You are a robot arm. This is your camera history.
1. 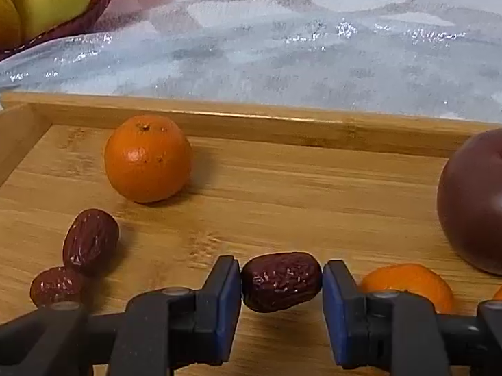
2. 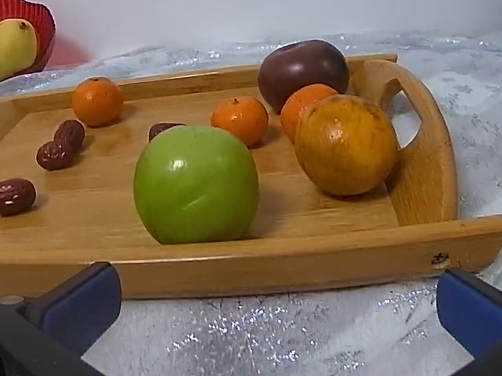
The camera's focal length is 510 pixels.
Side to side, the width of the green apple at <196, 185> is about 5.7 centimeters.
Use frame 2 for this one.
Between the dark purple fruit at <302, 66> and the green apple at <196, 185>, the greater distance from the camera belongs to the dark purple fruit.
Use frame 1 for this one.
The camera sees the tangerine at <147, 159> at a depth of 22.2 centimeters.
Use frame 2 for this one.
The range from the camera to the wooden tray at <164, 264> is 20.7 centimeters.
